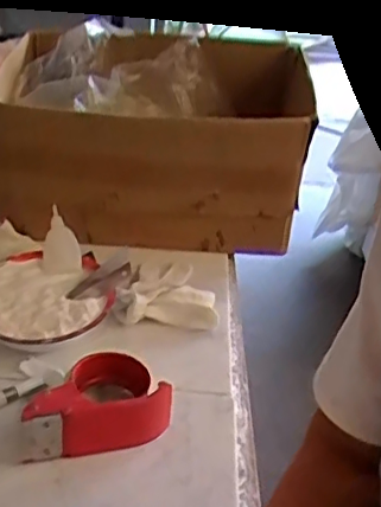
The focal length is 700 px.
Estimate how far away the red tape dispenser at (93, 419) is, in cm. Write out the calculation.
Edges: (21, 413), (173, 394)
Real size ~ 15.2 cm
Size in pixels = sqrt((173 - 21)**2 + (413 - 394)**2) = 153 px
Depth = focal length * real size / size in pixels = 700 * 15.2 / 153 = 69.5 cm
